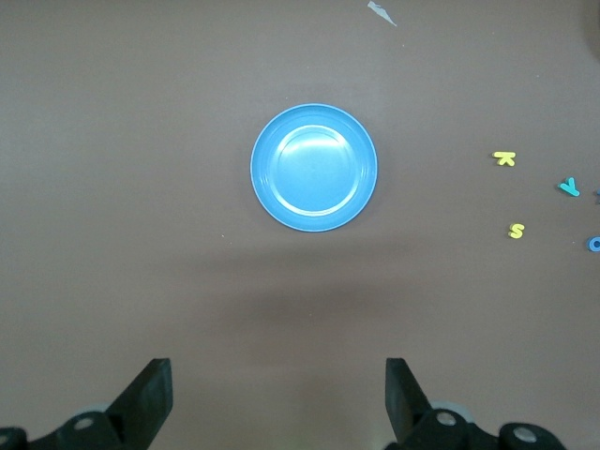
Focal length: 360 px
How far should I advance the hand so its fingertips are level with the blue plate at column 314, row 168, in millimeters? 430 mm or so.
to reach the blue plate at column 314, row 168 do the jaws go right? yep
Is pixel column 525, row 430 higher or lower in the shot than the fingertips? In the shot, pixel column 525, row 430 appears lower than the fingertips.
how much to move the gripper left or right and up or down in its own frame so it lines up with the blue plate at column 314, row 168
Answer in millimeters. The gripper should go 28 mm right and 122 mm up.
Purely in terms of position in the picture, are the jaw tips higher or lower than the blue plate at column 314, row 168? The jaw tips are lower in the picture.
